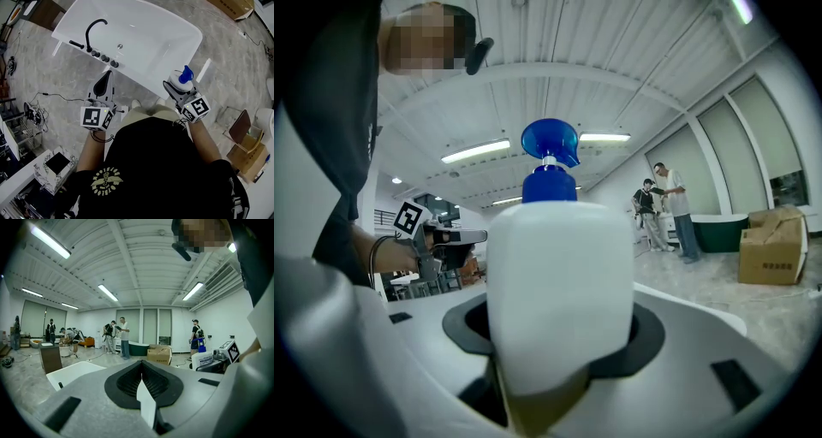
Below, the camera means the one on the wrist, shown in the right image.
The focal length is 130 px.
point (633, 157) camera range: 3.33 m.
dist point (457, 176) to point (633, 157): 4.65 m.
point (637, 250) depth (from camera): 3.03 m.
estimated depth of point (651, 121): 2.01 m.
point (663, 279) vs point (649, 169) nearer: Point (663, 279).
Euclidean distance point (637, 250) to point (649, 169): 2.24 m.
